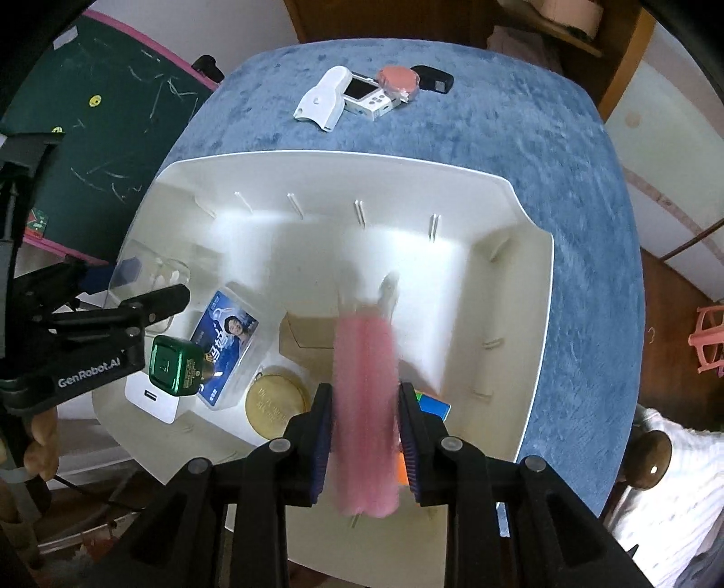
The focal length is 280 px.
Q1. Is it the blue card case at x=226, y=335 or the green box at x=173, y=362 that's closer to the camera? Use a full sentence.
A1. In the comparison between the blue card case at x=226, y=335 and the green box at x=173, y=362, the closer to the camera is the green box.

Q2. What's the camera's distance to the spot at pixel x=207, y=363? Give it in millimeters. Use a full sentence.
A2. The spot at pixel x=207, y=363 sits 182 mm from the camera.

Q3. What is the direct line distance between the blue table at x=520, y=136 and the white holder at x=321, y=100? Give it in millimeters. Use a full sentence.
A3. From the blue table at x=520, y=136 to the white holder at x=321, y=100 it is 225 mm.

